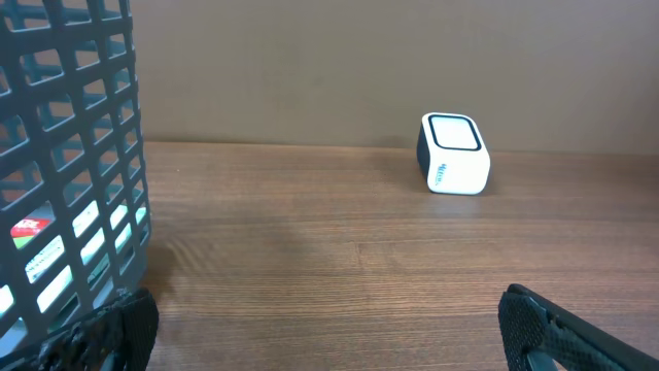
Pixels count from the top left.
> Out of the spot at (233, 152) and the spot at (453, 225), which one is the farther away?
spot at (233, 152)
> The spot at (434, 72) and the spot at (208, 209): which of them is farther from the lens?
spot at (434, 72)
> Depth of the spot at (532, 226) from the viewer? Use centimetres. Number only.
44.5
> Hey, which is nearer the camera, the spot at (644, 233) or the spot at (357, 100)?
spot at (644, 233)
